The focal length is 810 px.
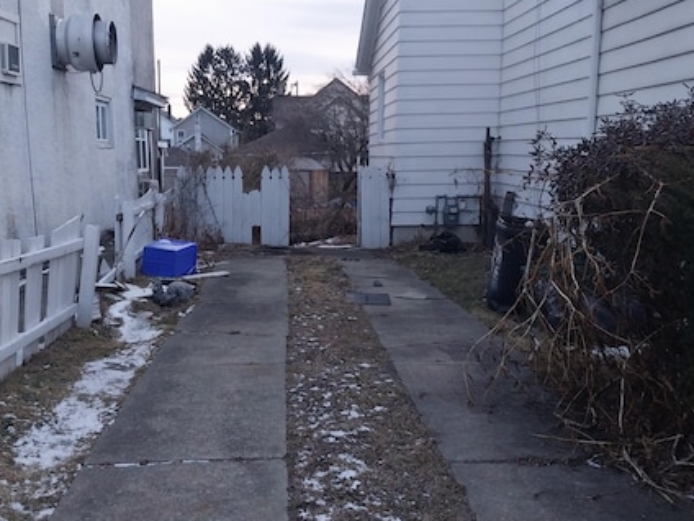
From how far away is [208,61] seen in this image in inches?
2690

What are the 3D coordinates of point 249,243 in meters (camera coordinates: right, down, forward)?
(-1.73, -0.30, 14.27)

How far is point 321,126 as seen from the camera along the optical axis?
32532 millimetres

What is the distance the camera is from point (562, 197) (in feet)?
17.5

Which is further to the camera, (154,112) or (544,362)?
(154,112)

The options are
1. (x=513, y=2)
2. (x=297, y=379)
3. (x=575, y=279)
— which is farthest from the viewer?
(x=513, y=2)

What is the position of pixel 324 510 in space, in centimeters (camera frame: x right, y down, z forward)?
(-10, 115, 367)

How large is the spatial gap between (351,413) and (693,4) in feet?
13.7

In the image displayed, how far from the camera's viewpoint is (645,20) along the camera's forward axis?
24.1 feet

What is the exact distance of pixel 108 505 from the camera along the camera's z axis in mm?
3688

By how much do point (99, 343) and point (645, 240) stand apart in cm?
436

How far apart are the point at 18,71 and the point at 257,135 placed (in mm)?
55668

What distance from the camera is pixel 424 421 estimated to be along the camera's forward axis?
4917mm

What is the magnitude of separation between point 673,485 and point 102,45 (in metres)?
9.04

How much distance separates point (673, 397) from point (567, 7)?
632 cm

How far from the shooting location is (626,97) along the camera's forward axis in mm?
7522

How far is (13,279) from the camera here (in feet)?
17.9

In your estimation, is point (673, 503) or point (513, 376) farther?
point (513, 376)

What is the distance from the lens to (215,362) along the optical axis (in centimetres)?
623

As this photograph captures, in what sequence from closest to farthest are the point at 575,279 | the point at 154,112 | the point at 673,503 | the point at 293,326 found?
the point at 673,503 < the point at 575,279 < the point at 293,326 < the point at 154,112

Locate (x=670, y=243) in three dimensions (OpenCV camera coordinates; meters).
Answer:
(1.59, -0.08, 4.13)

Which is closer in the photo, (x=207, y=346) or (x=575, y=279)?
(x=575, y=279)

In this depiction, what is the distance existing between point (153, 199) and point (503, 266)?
5193 mm
